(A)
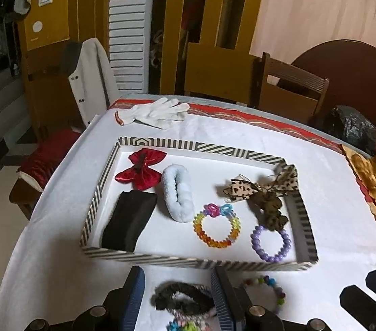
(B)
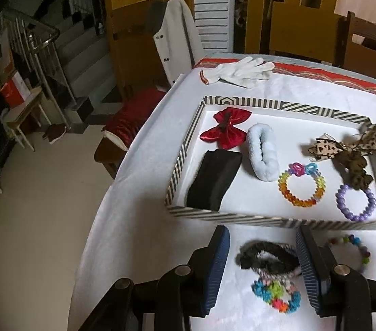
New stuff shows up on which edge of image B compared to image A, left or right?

left

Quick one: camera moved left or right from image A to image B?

left

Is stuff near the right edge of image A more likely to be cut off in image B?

yes

